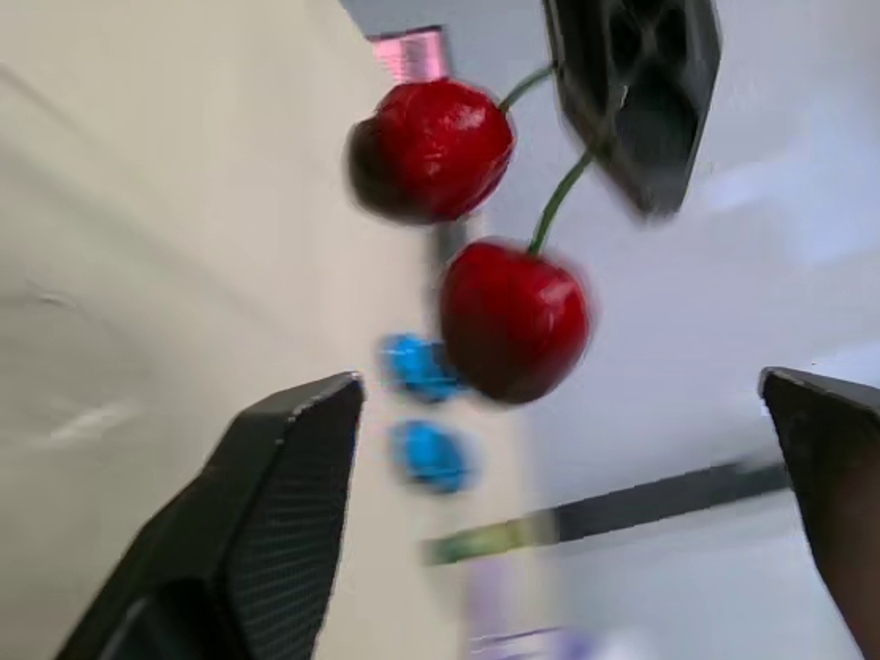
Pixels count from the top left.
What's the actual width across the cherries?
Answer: 0.027m
